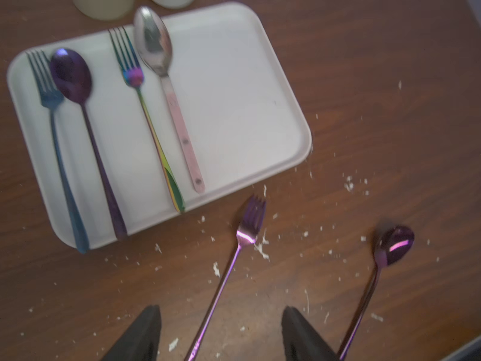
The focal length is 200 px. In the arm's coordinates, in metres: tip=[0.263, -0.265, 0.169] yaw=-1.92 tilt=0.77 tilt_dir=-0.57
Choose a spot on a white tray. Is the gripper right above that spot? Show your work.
White tray: pixel (247, 127)
Going straight down, the gripper lands at: (192, 275)
Gap right in the picture ≈ 0.070 m
Gap up in the picture ≈ 0.180 m
Picture right, in the arm's axes = (cos(yaw), sin(yaw)) = (cos(-1.92), sin(-1.92)) = (-0.342, -0.940)
Picture up, in the arm's axes = (-sin(yaw), cos(yaw)) = (0.940, -0.342)
Move = gap right * picture right + gap up * picture up = 0.070 * (-0.342, -0.940) + 0.180 * (0.940, -0.342) = (0.145, -0.127) m
Target = tip + move = (0.263, -0.265) + (0.145, -0.127) = (0.408, -0.392) m
Length of the move = sqrt(0.145^2 + (-0.127)^2) = 0.193 m
Lined up (within 0.02 m)? 0.193 >= 0.02, so no
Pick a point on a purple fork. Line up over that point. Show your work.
Purple fork: pixel (249, 227)
Going straight down, the gripper lands at: (192, 275)
Gap right in the picture ≈ 0.066 m
Gap up in the picture ≈ 0.051 m
Picture right, in the arm's axes = (cos(yaw), sin(yaw)) = (cos(-1.92), sin(-1.92)) = (-0.342, -0.940)
Picture up, in the arm's axes = (-sin(yaw), cos(yaw)) = (0.940, -0.342)
Move = gap right * picture right + gap up * picture up = 0.066 * (-0.342, -0.940) + 0.051 * (0.940, -0.342) = (0.025, -0.079) m
Target = tip + move = (0.263, -0.265) + (0.025, -0.079) = (0.288, -0.344) m
Length of the move = sqrt(0.025^2 + (-0.079)^2) = 0.083 m
Lined up to begin with (within 0.02 m)? 0.083 >= 0.02, so no
